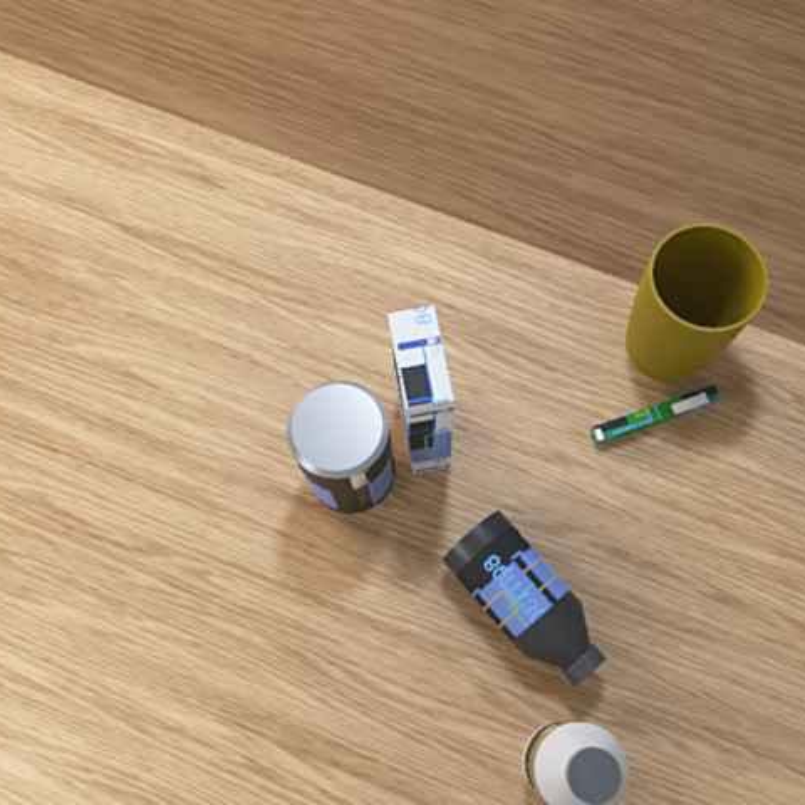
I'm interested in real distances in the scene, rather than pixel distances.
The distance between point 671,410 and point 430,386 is 239 millimetres.
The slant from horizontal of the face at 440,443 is 90 degrees.
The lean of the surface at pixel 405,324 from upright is 90 degrees.
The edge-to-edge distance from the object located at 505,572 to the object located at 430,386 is 53 millimetres.
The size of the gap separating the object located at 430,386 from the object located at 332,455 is 12 millimetres.
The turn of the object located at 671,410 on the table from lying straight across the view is 19 degrees.
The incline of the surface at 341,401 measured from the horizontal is 0 degrees.
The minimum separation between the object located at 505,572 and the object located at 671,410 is 95 millimetres.
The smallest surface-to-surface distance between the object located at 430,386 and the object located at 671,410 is 112 millimetres.
